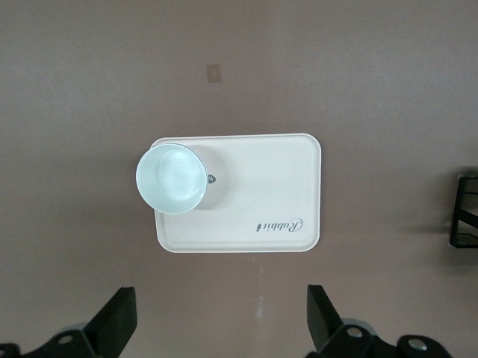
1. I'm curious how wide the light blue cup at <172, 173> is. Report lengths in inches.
4.7 in
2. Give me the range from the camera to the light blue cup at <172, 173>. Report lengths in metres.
0.521 m
